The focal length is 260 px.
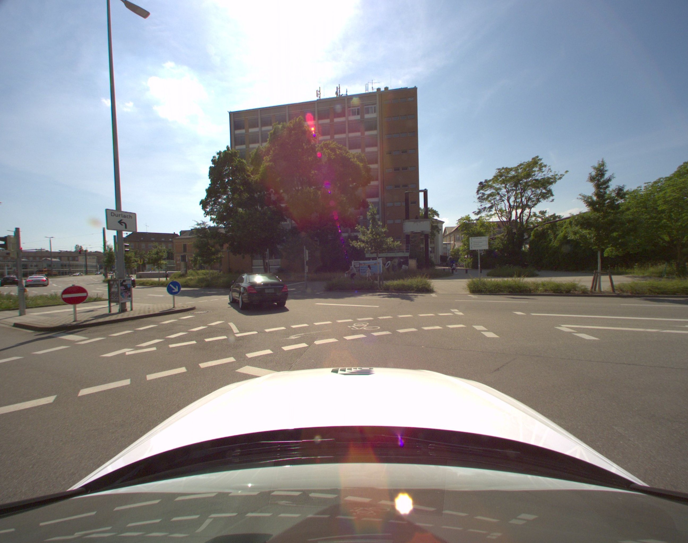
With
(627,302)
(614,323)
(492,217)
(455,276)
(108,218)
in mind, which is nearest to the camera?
(614,323)

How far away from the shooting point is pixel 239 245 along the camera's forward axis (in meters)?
31.2

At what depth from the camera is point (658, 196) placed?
55.6ft

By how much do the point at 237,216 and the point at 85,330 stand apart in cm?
2274

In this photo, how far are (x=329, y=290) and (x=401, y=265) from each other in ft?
37.4

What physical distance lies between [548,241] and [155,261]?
4936cm

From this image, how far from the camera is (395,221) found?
180 ft

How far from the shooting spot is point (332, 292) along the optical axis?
1793 cm

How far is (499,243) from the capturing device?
44276 mm

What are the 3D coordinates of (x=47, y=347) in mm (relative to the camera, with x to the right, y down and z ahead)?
(-6441, 1648, 5498)

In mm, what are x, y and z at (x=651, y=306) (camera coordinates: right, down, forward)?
(11186, 1328, 9519)

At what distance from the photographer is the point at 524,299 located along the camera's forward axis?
12.2 meters

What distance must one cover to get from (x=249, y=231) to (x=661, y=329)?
92.9 ft

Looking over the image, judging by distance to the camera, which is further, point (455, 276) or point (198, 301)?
point (455, 276)

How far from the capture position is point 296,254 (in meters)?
29.5

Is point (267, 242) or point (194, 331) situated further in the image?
point (267, 242)

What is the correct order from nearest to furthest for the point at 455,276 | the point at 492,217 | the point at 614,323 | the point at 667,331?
the point at 667,331 < the point at 614,323 < the point at 455,276 < the point at 492,217

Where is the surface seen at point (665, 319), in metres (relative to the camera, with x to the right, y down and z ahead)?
(8.95, 1.37, 7.29)

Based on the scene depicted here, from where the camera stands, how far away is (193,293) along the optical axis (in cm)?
1931

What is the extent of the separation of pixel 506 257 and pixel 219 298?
43.9 meters

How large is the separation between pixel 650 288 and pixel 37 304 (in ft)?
99.8

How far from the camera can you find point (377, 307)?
34.4ft

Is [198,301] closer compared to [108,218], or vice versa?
[108,218]
